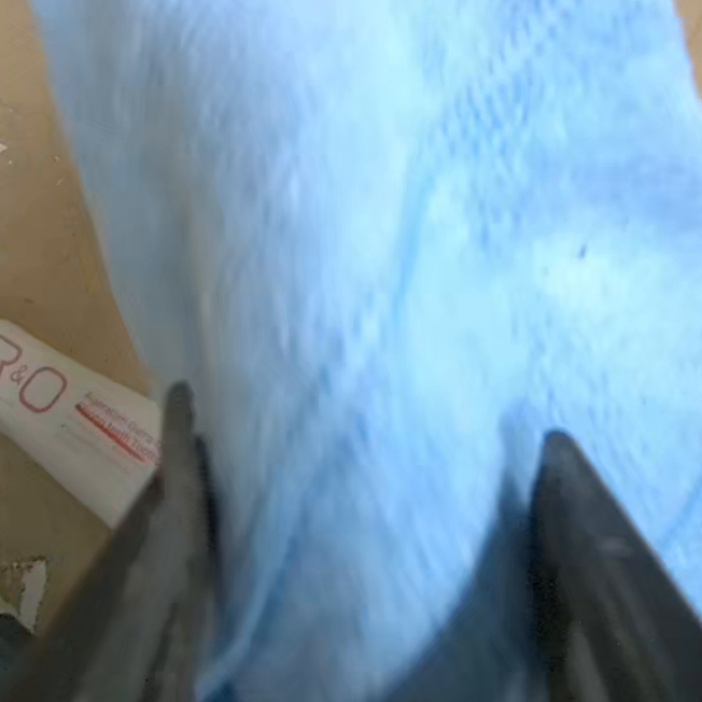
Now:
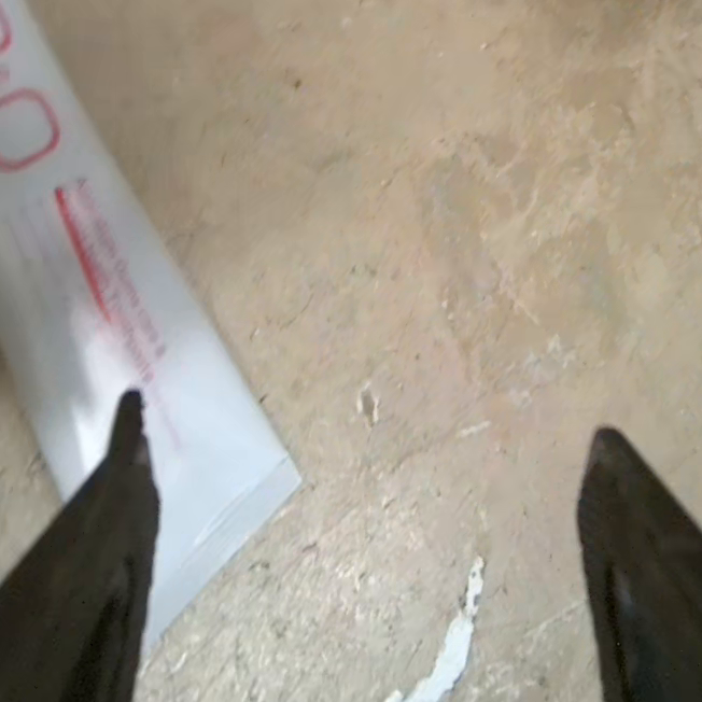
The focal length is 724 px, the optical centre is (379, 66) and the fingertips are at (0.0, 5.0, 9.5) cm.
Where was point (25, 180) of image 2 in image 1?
[56, 410]
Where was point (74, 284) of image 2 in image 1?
[104, 443]
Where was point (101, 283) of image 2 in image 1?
[115, 433]
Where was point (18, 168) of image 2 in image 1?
[51, 407]
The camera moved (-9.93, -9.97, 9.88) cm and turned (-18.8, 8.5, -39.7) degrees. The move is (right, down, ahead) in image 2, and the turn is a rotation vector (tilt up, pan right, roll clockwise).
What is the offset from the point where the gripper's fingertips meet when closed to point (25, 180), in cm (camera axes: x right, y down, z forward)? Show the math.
In image 1: (56, 410)
Lens distortion: small
Without the rotation = (56, 410) rotated by (18.8, -8.5, 39.7) degrees = (-135, -141)
Shift in y = -141 - 180 = -321 px
Pixels from centre = -141 - 66 = -207 px
Depth = (focal length * move down - pixels from centre * move ahead) / shift = (724 * (-9.97) - (-207) * 9.88) / (-321) = (-7218.28 - (-2045.16)) / (-321) = -5173.12 / (-321) = 16.1 cm
Right of the camera = (x - centre x) * depth / focal length = (25 - 379) * 16.1 / 724 = -7.9 cm
Down from the camera = (y - centre y) * depth / focal length = (180 - 66) * 16.1 / 724 = 2.5 cm
From the fingertips = (right, down, depth) - fingertips = (-7.9, 2.5, 16.1) - (0.0, 5.0, 9.5) = (-7.9, -2.5, 6.6) cm
If I closed now, would that point be between the fingertips? no
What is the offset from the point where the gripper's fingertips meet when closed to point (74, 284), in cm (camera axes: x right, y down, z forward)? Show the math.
In image 1: (104, 443)
Lens distortion: small
Without the rotation = (104, 443) rotated by (18.8, -8.5, 39.7) degrees = (-105, -81)
Shift in y = -81 - 284 = -365 px
Pixels from centre = -81 - 66 = -147 px
Depth = (focal length * move down - pixels from centre * move ahead) / shift = (724 * (-9.97) - (-147) * 9.88) / (-365) = (-7218.28 - (-1452.36)) / (-365) = -5765.92 / (-365) = 15.8 cm
Right of the camera: about -6.7 cm
Down from the camera: about 4.5 cm
From the fingertips = (right, down, depth) - fingertips = (-6.7, 4.5, 15.8) - (0.0, 5.0, 9.5) = (-6.7, -0.5, 6.3) cm
If I closed now, would that point be between the fingertips? no
